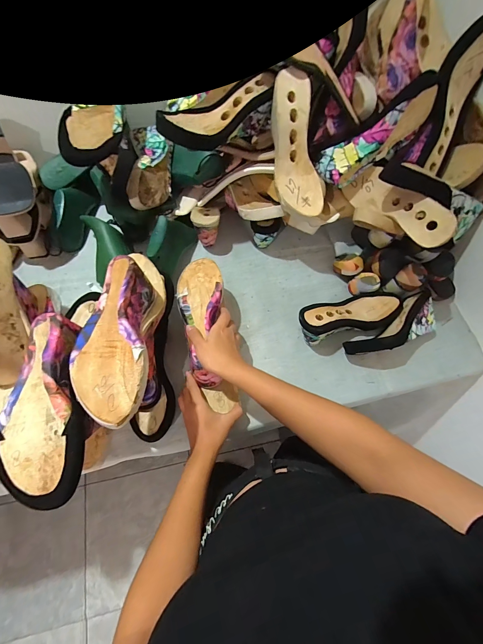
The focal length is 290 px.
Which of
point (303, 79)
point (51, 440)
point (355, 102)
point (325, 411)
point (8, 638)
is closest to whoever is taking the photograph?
point (51, 440)

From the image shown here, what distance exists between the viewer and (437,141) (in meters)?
0.53

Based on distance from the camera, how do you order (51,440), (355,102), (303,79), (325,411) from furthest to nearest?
(355,102), (303,79), (325,411), (51,440)

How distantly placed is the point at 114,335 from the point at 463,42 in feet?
2.31

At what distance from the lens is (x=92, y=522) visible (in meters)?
1.10

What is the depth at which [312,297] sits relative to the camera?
630 mm

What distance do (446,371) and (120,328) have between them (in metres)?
0.62

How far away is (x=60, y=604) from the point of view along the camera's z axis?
1007 mm

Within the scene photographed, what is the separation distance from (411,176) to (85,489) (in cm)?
140.7

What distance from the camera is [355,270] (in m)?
0.62

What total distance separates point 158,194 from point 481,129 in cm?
60.4

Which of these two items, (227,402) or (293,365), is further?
(293,365)

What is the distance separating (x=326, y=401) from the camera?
1.177 ft

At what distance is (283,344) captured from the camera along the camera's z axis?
591 mm

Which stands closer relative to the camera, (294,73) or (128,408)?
(128,408)

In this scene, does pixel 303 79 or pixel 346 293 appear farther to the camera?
pixel 346 293

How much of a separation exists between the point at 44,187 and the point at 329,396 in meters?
0.76

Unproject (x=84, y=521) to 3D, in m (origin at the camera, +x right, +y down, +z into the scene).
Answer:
(-0.592, 0.751, 1.093)

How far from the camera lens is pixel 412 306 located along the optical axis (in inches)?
22.48

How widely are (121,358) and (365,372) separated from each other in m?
0.46

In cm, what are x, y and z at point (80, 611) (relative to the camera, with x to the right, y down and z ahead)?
(-55.5, 100.0, 100.2)

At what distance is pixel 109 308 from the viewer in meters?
0.36

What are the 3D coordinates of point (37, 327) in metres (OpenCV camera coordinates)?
(-0.249, 0.007, 0.353)
